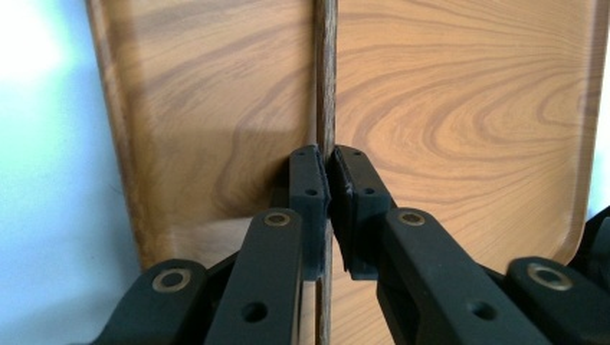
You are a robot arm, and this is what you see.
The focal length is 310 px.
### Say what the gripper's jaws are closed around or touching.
a thin brown strip or edge

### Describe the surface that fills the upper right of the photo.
brown wood-grain panel with a raised rim

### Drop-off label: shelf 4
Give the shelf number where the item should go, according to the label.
shelf 4

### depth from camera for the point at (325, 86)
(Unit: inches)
Approximately 4.0 inches

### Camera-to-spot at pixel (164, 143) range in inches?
Approximately 3.1 inches

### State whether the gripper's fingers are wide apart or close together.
close together

